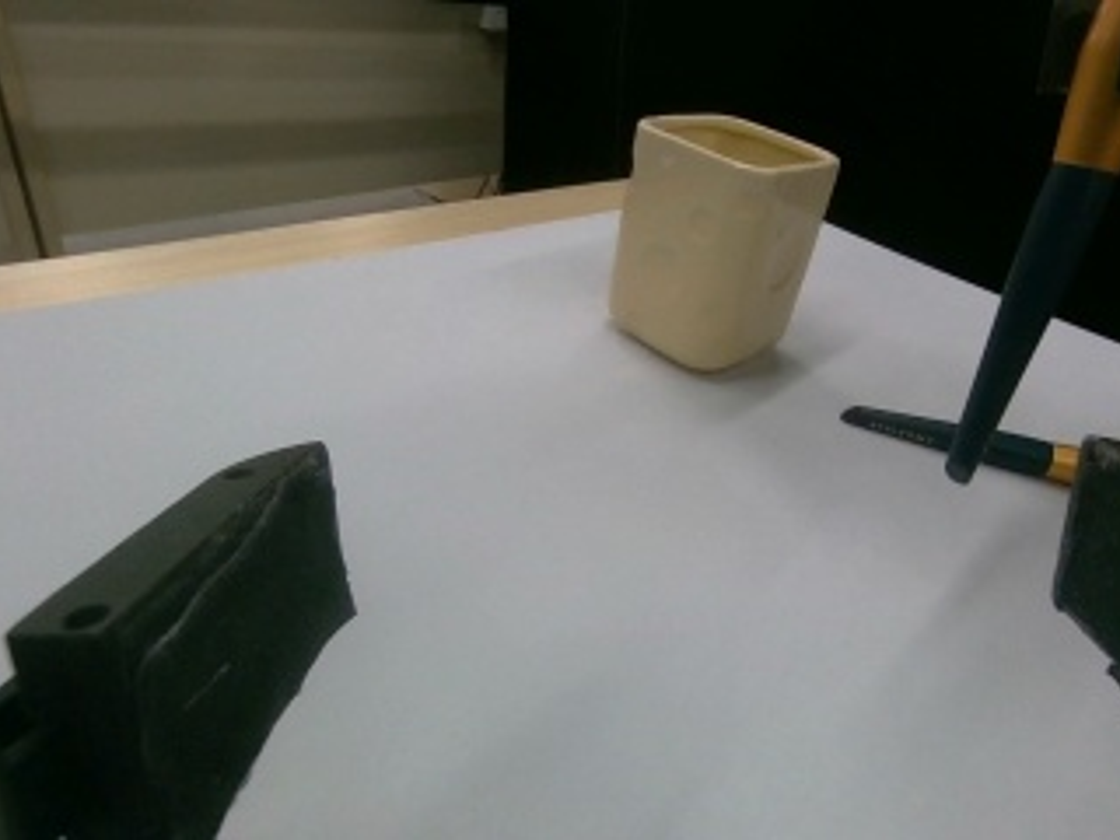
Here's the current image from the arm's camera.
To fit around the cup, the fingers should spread 9.6 centimetres.
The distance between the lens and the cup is 33.3 centimetres.
